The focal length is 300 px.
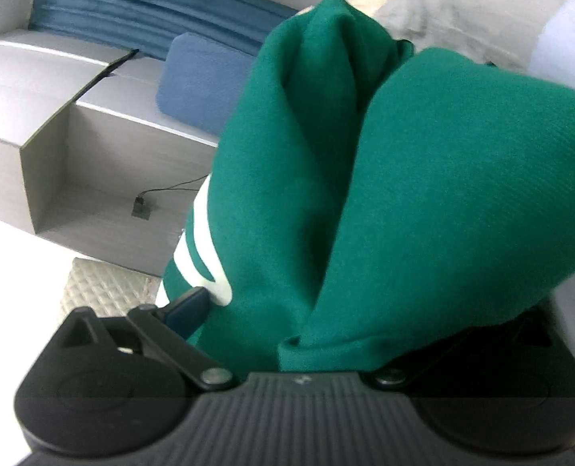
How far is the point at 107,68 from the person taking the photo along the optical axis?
3.833 feet

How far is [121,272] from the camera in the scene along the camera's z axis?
107.2cm

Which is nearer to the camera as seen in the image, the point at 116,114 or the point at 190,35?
the point at 190,35

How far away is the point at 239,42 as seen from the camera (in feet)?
4.610

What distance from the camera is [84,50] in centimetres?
117.7

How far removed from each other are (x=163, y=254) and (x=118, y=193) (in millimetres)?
423

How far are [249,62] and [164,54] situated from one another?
95.4 centimetres

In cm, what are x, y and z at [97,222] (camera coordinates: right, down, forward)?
(-89.0, -4.4, 118.7)

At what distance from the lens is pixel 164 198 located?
1335mm

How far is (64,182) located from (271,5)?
57.77 inches

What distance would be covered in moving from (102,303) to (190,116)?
80.4 centimetres

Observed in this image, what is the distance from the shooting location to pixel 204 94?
3.324 feet

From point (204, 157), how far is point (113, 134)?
0.437m

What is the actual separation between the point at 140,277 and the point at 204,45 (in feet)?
3.027

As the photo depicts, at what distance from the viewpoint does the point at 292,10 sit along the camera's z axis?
136.4 cm

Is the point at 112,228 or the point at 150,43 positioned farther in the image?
the point at 150,43

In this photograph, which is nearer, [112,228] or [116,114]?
[116,114]

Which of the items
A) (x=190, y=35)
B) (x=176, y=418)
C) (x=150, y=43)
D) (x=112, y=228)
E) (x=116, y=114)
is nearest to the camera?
(x=176, y=418)

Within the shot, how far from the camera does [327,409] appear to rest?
0.050m

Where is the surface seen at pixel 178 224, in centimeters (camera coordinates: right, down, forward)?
(-53.4, -4.2, 139.0)

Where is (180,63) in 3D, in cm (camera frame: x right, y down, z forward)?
(-40.8, -62.5, 92.8)

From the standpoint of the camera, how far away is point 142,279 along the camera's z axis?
3.605ft

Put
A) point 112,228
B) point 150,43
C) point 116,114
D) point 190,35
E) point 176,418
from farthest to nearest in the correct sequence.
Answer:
1. point 150,43
2. point 112,228
3. point 116,114
4. point 190,35
5. point 176,418
